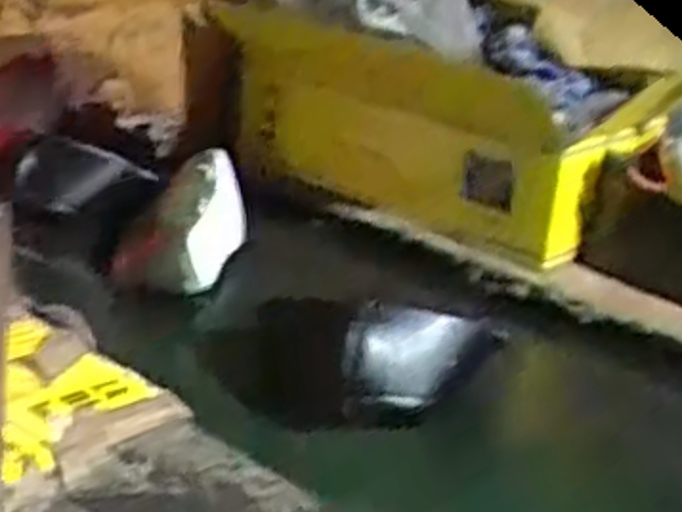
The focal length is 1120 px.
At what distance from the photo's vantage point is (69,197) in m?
1.11

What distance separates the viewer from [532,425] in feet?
3.55

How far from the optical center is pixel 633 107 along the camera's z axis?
112.2 centimetres

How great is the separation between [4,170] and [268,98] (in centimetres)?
32.2

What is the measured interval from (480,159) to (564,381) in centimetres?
23.5

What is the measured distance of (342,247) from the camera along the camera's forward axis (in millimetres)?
1263

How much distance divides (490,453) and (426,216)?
0.841ft

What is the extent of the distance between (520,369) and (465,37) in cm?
32.8

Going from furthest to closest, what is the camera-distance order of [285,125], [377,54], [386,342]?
[285,125]
[377,54]
[386,342]

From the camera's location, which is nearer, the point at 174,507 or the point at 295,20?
the point at 174,507

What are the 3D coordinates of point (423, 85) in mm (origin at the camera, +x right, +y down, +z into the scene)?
(84, -175, 1150)

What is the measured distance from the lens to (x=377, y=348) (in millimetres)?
883

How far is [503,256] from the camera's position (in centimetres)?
112.8

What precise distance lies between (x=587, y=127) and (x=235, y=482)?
0.50 m

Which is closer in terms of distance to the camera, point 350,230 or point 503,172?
point 503,172

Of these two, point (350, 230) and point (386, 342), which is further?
point (350, 230)

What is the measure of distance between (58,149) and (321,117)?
0.30 m

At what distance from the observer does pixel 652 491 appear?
0.97 m

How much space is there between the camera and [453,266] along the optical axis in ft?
3.66

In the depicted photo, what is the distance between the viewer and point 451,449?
1178 mm

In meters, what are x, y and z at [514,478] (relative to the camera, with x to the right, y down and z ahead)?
(0.172, 0.221, 1.116)

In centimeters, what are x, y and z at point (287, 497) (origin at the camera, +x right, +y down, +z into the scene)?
(-3.4, 15.4, 71.2)

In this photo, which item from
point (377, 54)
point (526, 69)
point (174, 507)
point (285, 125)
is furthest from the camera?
point (285, 125)
